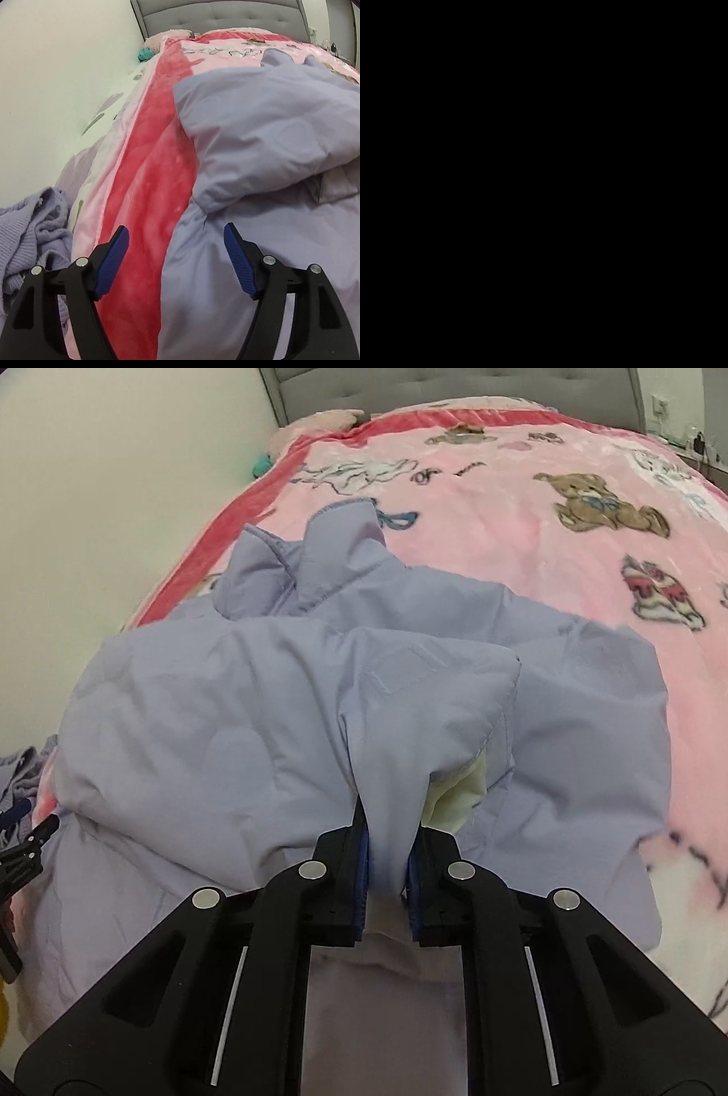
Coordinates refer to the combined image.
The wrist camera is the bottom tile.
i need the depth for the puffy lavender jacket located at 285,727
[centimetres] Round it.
Roughly 15 centimetres.

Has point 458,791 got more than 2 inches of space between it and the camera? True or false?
True.

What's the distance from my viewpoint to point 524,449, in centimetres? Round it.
Roughly 47 centimetres.

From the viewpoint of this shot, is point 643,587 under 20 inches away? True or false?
True.

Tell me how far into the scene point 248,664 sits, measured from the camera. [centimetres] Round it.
Somewhere near 17 centimetres.

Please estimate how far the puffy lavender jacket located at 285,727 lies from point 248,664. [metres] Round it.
0.04 metres

